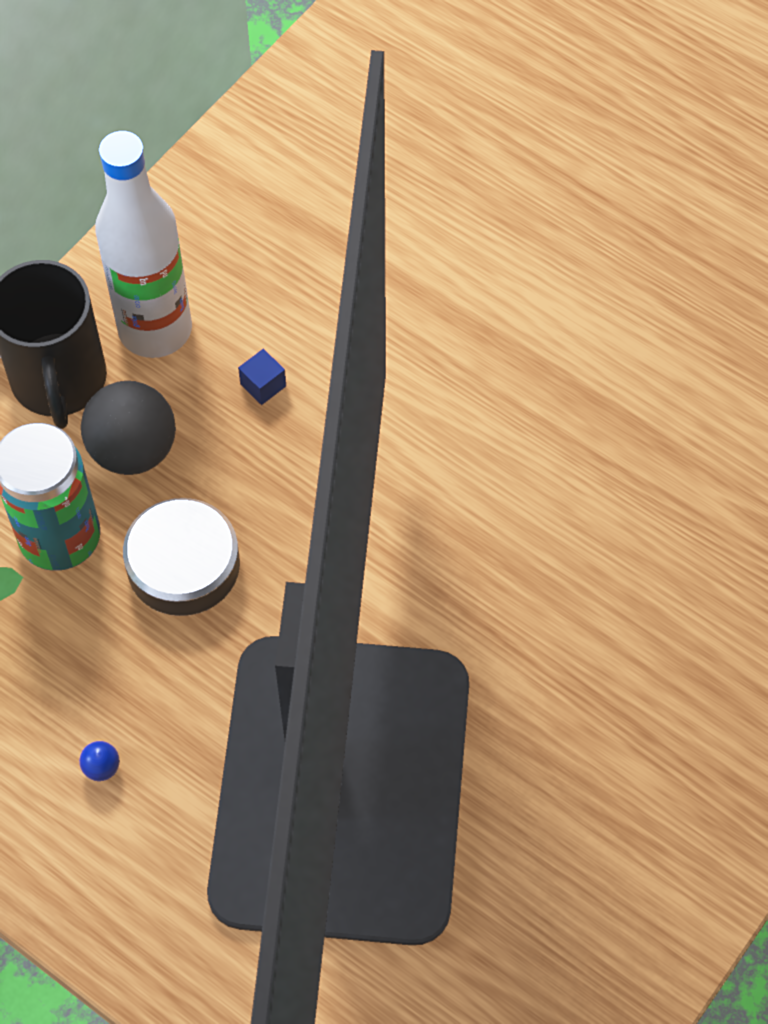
How long would a straight line from the can at x=181, y=556 to the cube at x=262, y=376 be?

0.6 ft.

Does the gap between the lens and the cube at x=262, y=376 exceed 10 ft?

No.

At what distance from the camera does the spot at pixel x=347, y=122 appear?

5.7 ft.

What distance separates the monitor at x=387, y=701 from the spot at pixel x=425, y=996?

0.7 ft.

How far away does the ball at x=128, y=427 sit from the point where this was shot?

5.0 ft.

Check whether the distance from the camera to the can at x=181, y=556 exceeds 2.7 ft.

Yes.

